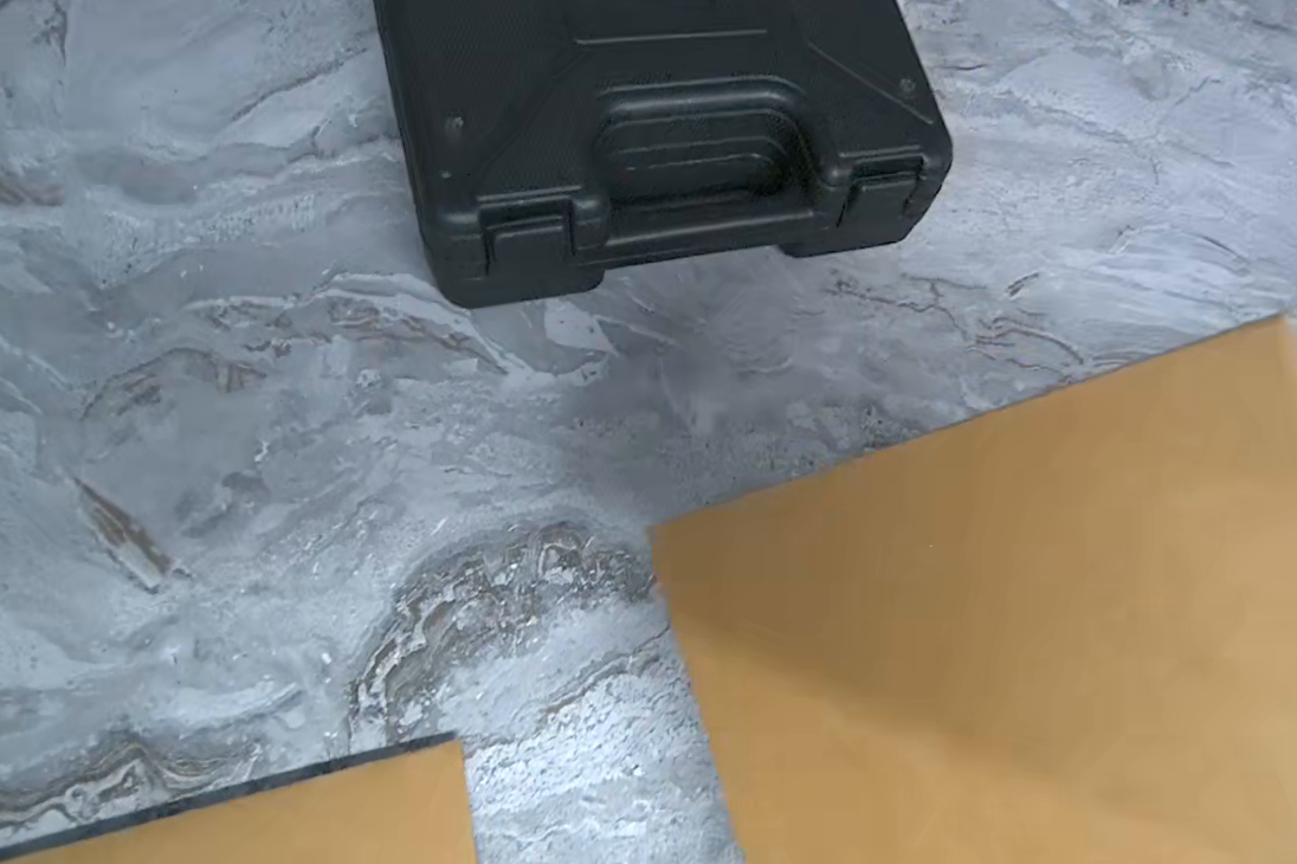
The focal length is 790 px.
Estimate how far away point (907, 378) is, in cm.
38.7
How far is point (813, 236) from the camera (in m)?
0.364
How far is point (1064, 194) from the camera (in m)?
0.446
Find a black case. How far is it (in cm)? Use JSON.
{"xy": [644, 71], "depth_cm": 32.3}
